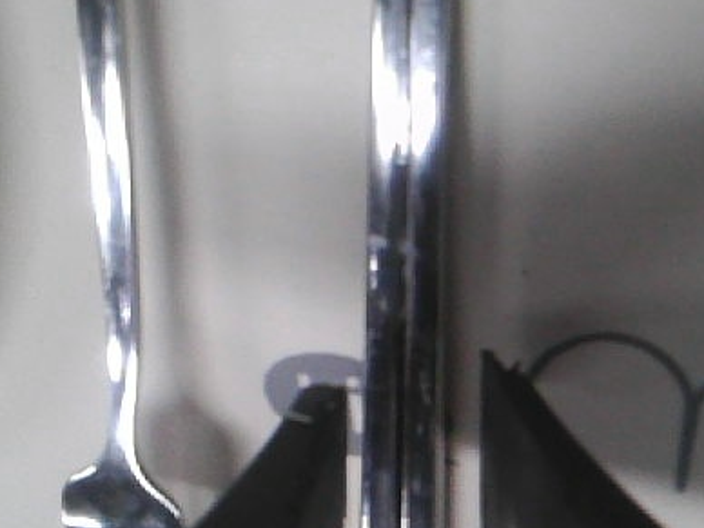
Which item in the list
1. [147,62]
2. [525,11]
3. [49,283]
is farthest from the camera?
[49,283]

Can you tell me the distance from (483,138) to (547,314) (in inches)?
1.08

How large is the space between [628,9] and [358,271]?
0.056 m

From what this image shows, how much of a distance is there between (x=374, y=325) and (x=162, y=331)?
4.4 cm

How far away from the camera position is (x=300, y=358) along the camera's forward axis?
0.487 feet

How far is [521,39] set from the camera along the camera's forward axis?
11.6 cm

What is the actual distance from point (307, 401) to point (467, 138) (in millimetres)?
43

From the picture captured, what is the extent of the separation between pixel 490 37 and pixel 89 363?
0.094 metres

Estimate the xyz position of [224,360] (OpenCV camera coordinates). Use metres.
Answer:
(-0.022, 0.016, 0.154)

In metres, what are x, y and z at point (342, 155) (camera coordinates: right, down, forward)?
(-0.001, -0.016, 0.132)

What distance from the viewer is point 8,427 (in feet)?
0.588

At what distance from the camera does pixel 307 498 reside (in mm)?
88

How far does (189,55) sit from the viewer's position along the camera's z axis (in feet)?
0.442

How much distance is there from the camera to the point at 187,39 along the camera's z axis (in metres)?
0.134

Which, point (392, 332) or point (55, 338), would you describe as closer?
point (392, 332)

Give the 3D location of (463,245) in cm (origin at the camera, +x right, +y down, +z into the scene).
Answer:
(1.6, -0.3, 13.0)

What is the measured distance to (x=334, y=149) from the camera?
13.2 centimetres

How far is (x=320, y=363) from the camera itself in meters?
0.147

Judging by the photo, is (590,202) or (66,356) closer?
(590,202)

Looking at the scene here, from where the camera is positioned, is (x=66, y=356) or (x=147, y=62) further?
(x=66, y=356)

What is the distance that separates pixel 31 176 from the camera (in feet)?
0.503

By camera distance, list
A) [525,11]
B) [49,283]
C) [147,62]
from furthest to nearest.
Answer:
1. [49,283]
2. [147,62]
3. [525,11]

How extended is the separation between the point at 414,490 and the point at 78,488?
57mm
